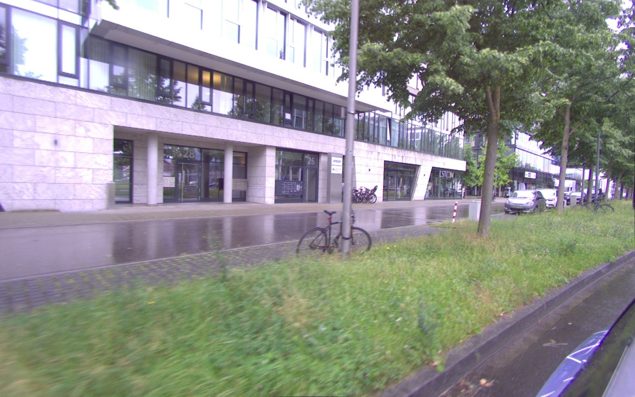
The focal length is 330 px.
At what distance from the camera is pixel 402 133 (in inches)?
1178

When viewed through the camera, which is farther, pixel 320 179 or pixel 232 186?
pixel 320 179

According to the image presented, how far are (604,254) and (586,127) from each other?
1362cm

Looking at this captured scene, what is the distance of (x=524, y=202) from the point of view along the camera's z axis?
19181mm

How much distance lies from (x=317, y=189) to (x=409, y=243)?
1643 centimetres

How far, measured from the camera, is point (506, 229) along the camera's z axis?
873 cm

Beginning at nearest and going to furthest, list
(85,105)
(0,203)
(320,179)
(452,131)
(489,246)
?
(489,246) → (452,131) → (0,203) → (85,105) → (320,179)

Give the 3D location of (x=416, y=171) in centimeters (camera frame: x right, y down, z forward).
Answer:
(1014, -219, 3215)

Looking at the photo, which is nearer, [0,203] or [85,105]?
[0,203]

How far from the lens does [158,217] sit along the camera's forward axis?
38.5ft

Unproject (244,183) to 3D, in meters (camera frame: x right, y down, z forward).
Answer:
(-4.36, -0.66, 20.81)

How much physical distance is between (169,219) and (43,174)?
5.43 metres

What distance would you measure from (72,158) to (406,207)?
18184mm

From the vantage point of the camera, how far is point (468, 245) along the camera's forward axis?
6172mm

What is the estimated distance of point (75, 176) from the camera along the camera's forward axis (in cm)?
1309

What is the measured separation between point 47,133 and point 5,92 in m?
1.70

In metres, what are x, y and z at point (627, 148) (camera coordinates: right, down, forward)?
(17.53, -2.49, 18.32)

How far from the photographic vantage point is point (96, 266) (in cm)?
1353

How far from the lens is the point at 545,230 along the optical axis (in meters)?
9.11

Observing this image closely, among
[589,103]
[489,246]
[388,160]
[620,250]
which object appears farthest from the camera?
[388,160]

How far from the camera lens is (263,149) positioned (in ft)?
65.2

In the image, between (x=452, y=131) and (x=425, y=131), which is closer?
(x=452, y=131)

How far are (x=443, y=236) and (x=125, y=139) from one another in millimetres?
15587
